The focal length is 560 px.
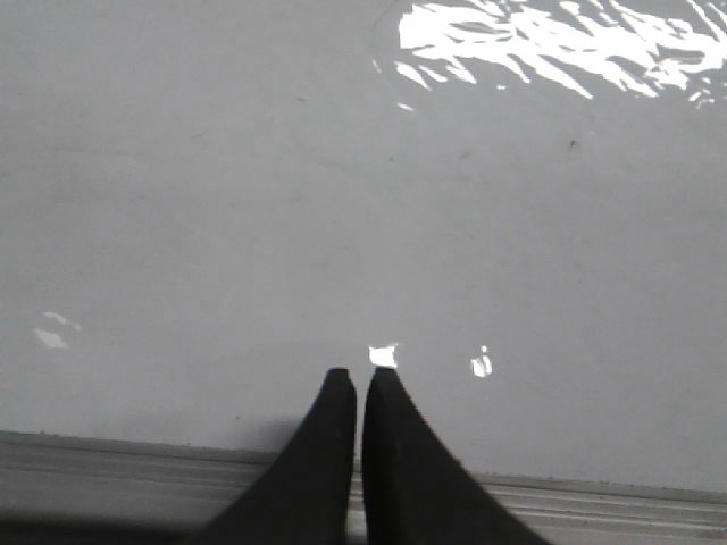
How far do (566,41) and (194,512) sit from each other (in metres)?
0.169

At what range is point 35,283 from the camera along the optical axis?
15.4 centimetres

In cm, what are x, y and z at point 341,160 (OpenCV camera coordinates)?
(-0.7, -2.6, 16.1)

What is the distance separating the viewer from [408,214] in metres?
0.161

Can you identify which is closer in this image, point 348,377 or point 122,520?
point 348,377

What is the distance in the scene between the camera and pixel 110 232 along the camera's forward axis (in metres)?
0.157

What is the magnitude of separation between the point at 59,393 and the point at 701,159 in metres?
0.193

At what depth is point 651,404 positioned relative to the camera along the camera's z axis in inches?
6.32

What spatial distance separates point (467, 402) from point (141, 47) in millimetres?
137

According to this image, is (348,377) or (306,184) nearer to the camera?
(348,377)

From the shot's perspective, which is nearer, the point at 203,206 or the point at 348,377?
the point at 348,377

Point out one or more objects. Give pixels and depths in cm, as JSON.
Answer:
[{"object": "grey frame strip", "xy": [115, 478], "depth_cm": 15.1}, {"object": "whiteboard", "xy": [228, 227], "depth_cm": 15.8}]

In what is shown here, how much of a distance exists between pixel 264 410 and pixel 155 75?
9.9 cm

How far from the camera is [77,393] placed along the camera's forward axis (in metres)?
0.153

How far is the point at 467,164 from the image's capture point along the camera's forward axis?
0.534ft

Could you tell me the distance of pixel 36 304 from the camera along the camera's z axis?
154 millimetres

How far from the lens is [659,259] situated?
0.536 ft

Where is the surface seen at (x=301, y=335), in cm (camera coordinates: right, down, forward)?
(-1.8, 2.4, 15.7)
